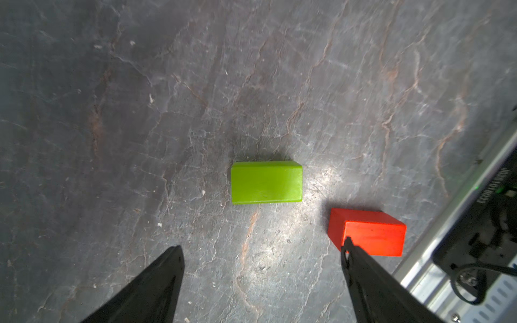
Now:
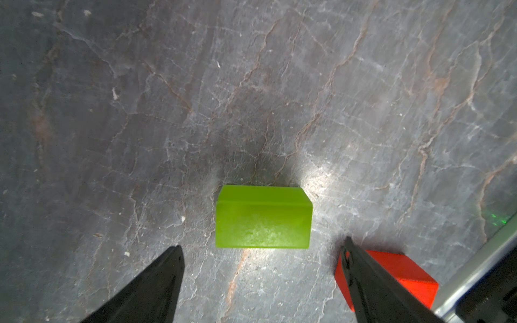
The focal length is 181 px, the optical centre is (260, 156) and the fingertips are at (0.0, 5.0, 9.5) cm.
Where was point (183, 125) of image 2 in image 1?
[202, 118]
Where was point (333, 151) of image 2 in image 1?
[316, 130]
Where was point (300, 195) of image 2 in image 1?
[293, 163]
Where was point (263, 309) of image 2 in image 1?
[271, 267]
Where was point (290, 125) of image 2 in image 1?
[282, 113]
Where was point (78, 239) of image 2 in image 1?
[121, 214]
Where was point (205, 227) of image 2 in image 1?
[221, 198]
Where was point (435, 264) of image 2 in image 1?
[409, 219]
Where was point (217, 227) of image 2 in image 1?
[231, 195]
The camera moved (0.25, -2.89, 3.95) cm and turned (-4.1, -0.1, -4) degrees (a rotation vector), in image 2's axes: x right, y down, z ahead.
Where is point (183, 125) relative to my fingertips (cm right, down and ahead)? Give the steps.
Match in image 1: (202, 118)
Lens distortion: small
Corrected for the turn = (202, 118) rotated by (4.1, 0.1, 4) degrees = (205, 100)
Disparity in y = 100 − 125 = -25 px
Pixels from centre = 100 − 156 = -56 px
Depth = (focal length × move down − pixels from centre × move ahead) / disparity = (181 × (-2.89) − (-56) × 3.95) / (-25) = (-523.09 − (-221.2)) / (-25) = -301.89 / (-25) = 12.1 cm
Right of the camera = (x − centre x) × depth / focal length = (183 − 260) × 12.1 / 181 = -5.1 cm
Down from the camera = (y − centre y) × depth / focal length = (125 − 156) × 12.1 / 181 = -2.1 cm
From the fingertips = (right, down, depth) − fingertips = (-5.1, -2.1, 12.1) − (0.0, 5.0, 9.5) = (-5.1, -7.1, 2.6) cm
Between the fingers? no
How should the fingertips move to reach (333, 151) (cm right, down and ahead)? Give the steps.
Match in image 1: (316, 130)
Lens distortion: small
Corrected for the turn = (316, 130) rotated by (4.1, 0.1, 4) degrees = (319, 121)
Disparity in y = 121 − 151 = -30 px
Pixels from centre = 121 − 156 = -35 px
Depth = (focal length × move down − pixels from centre × move ahead) / disparity = (181 × (-2.89) − (-35) × 3.95) / (-30) = (-523.09 − (-138.25)) / (-30) = -384.84 / (-30) = 12.8 cm
Right of the camera = (x − centre x) × depth / focal length = (333 − 260) × 12.8 / 181 = 5.2 cm
Down from the camera = (y − centre y) × depth / focal length = (151 − 156) × 12.8 / 181 = -0.4 cm
From the fingertips = (right, down, depth) − fingertips = (5.2, -0.4, 12.8) − (0.0, 5.0, 9.5) = (5.2, -5.4, 3.3) cm
Between the fingers? no
